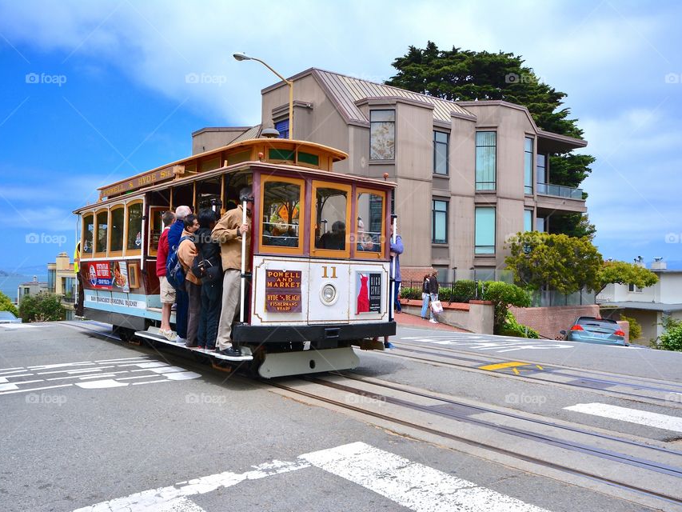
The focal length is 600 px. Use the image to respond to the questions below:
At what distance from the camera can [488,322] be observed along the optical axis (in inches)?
935

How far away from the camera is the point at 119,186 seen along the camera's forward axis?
41.7 feet

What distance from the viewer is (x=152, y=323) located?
435 inches

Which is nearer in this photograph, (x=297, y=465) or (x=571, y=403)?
(x=297, y=465)

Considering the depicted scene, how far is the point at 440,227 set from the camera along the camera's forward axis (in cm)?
2960

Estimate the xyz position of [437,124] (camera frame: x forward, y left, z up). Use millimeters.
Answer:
(28977, -4713, 6407)

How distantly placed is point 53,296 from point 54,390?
51.1m

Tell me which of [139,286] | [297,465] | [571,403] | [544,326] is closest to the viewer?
[297,465]

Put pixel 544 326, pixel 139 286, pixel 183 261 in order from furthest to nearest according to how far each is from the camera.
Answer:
1. pixel 544 326
2. pixel 139 286
3. pixel 183 261

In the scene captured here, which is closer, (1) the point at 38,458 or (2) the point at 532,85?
(1) the point at 38,458

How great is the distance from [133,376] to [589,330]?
14.4m

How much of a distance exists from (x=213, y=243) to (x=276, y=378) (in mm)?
2206

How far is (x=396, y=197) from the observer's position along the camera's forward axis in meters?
26.7

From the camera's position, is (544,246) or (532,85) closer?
(544,246)

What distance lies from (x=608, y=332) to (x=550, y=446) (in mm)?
14044

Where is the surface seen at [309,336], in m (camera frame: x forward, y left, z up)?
(8.05, 0.42, -1.08)

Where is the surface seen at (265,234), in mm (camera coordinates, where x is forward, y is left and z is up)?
(7954, 1010, 282)

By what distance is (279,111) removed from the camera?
96.2 feet

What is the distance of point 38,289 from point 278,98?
5822 cm

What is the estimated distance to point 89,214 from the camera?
45.2 feet

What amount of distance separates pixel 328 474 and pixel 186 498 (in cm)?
110

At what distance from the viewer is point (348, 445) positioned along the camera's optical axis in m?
5.49

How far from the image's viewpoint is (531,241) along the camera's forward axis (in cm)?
2872
